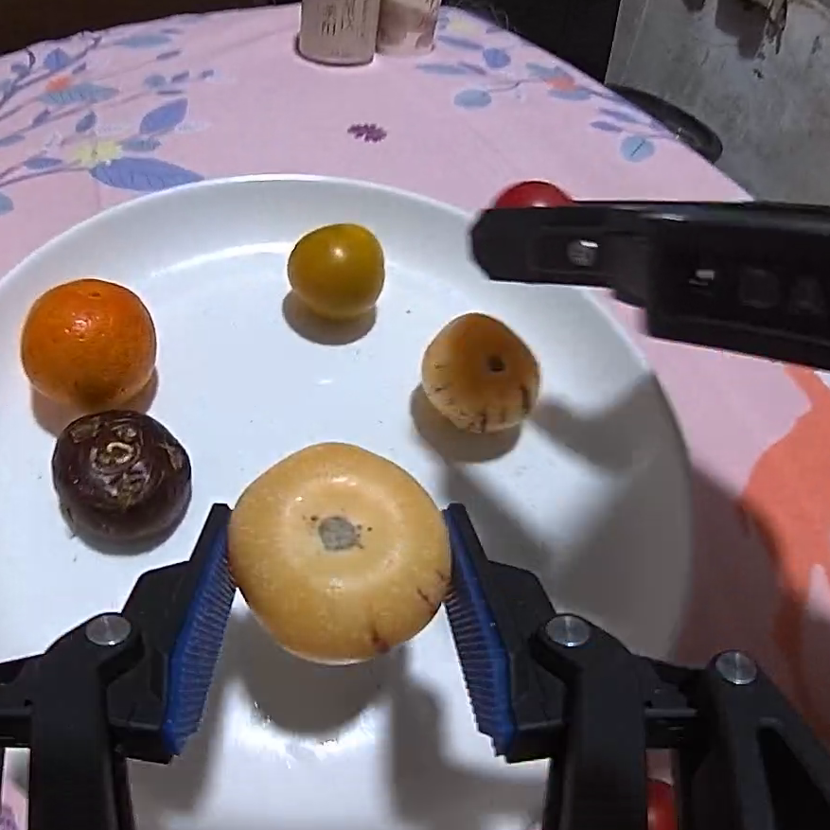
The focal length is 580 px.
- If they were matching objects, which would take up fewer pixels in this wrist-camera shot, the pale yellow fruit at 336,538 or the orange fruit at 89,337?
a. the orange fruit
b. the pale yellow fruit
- a
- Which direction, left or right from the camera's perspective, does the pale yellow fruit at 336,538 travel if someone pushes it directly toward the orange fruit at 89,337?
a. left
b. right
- a
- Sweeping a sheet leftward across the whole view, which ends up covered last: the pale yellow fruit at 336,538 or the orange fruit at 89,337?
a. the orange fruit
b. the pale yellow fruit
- a
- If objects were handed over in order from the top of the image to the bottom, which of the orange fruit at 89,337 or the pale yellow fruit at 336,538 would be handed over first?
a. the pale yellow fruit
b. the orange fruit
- b
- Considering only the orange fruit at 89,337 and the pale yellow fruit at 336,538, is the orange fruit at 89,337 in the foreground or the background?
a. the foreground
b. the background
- b
